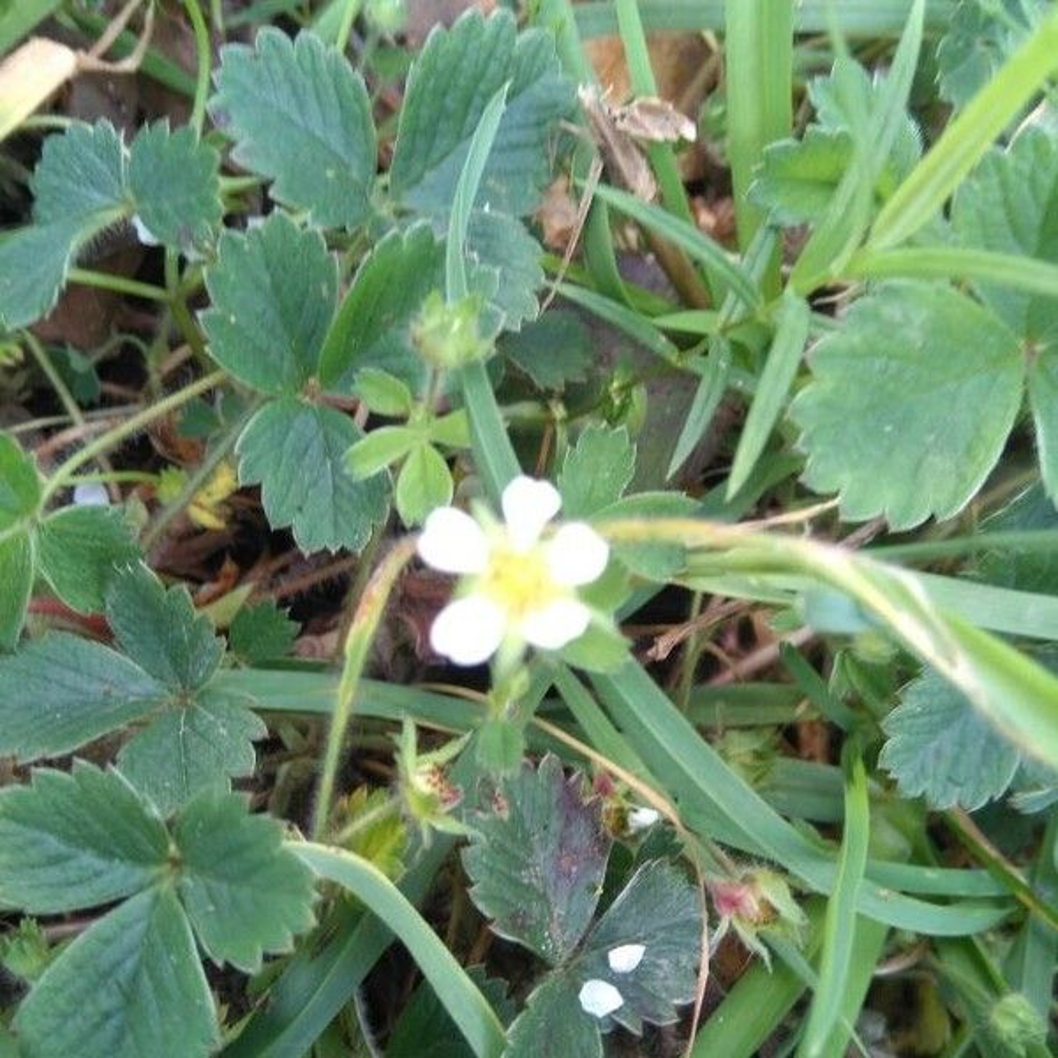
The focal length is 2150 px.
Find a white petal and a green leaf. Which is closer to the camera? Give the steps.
White petal: at (468, 630), depth ≈ 15.0 cm
Green leaf: at (908, 404), depth ≈ 17.7 cm
Depths: 15.0 < 17.7
Closer: white petal
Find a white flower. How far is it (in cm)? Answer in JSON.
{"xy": [512, 573], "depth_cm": 15.2}
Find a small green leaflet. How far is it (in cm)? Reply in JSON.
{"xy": [300, 124], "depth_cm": 18.9}
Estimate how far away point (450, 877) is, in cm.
19.8
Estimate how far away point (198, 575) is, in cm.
21.0
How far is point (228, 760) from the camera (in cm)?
17.9
